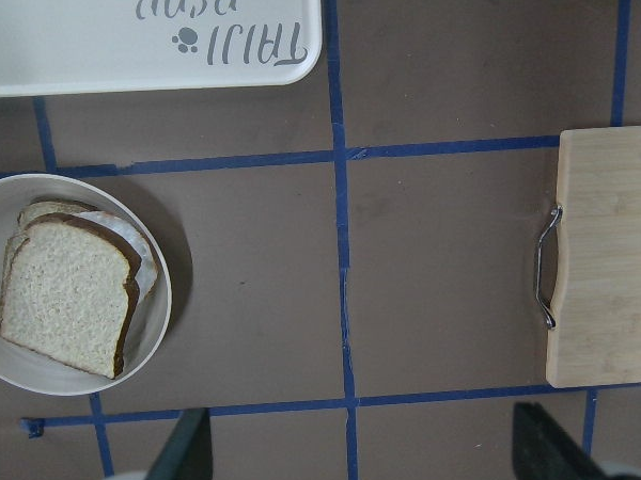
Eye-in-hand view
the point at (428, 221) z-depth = 44.2 cm
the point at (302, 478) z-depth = 50.4 cm
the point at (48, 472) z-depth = 49.8 cm
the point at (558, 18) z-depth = 40.3 cm
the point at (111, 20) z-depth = 39.4 cm
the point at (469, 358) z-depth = 47.6 cm
